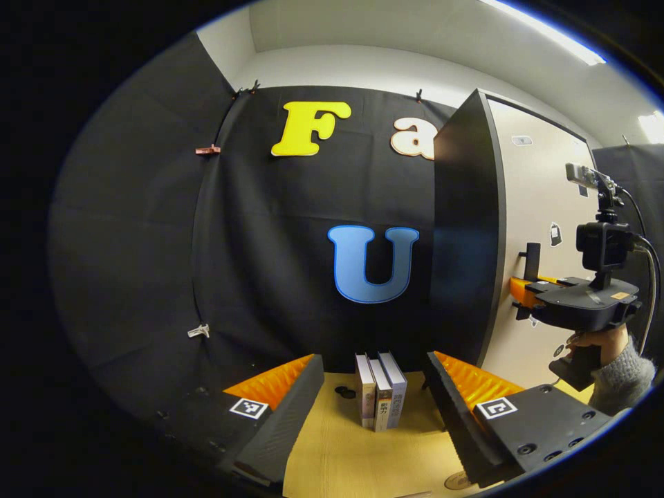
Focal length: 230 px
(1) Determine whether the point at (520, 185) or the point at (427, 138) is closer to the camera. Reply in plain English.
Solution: The point at (520, 185) is nearer the lens.
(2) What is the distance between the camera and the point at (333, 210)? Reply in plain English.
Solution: 76.5 cm or so.
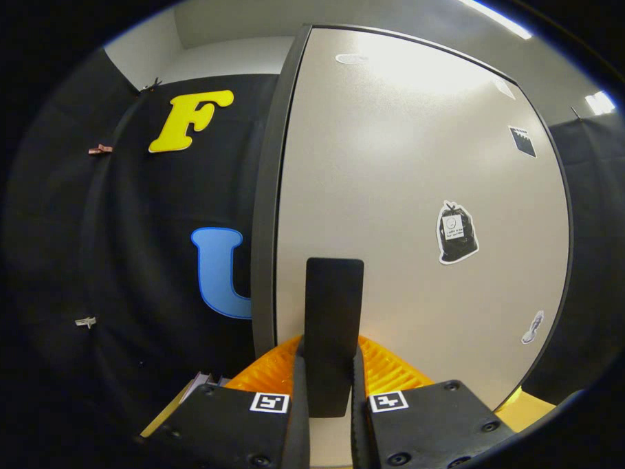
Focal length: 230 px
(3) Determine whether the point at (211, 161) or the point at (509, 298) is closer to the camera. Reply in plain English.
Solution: The point at (509, 298) is nearer the lens.
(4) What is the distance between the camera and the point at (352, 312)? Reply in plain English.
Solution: 10.7 cm or so.
